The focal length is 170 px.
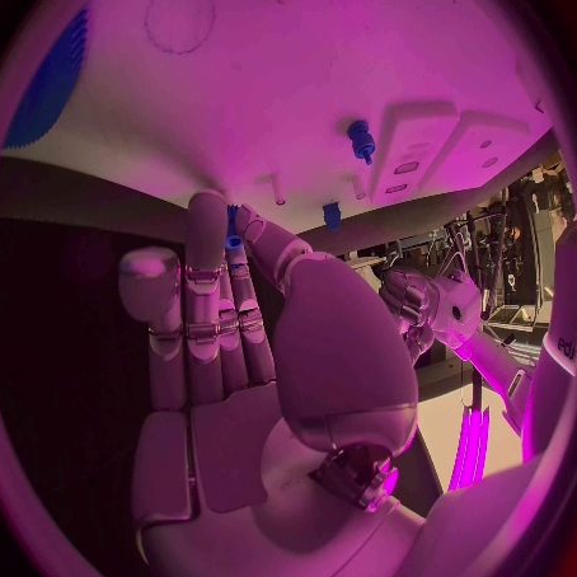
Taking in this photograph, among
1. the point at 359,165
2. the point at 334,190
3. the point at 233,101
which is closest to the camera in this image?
the point at 233,101

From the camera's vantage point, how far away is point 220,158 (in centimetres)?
9.0

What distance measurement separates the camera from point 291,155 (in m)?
0.105

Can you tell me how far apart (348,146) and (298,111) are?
0.051m

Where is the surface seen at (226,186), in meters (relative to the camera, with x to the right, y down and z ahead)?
(-0.047, -0.064, 0.118)

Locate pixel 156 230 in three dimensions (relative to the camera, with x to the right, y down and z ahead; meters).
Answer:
(-0.151, -0.054, 0.157)

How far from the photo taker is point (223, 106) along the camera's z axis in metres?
0.059

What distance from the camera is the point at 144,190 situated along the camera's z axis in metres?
0.085

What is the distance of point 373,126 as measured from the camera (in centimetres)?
8.6

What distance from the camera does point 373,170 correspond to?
13.5 centimetres

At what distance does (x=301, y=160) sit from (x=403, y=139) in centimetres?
7.5

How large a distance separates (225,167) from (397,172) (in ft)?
0.483

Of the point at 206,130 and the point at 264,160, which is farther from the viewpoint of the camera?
the point at 264,160

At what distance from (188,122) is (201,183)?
0.049 meters

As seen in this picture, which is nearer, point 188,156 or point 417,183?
point 188,156

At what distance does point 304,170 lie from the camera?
0.124 metres

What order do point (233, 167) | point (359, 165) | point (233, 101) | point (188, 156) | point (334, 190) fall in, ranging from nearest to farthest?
point (233, 101), point (188, 156), point (233, 167), point (359, 165), point (334, 190)

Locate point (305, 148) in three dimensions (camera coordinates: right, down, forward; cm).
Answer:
(1.3, -7.6, 10.1)

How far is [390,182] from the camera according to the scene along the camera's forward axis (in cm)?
14.2

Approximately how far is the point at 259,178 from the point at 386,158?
0.101 metres

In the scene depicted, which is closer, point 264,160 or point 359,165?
point 264,160

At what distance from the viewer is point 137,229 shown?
138 mm
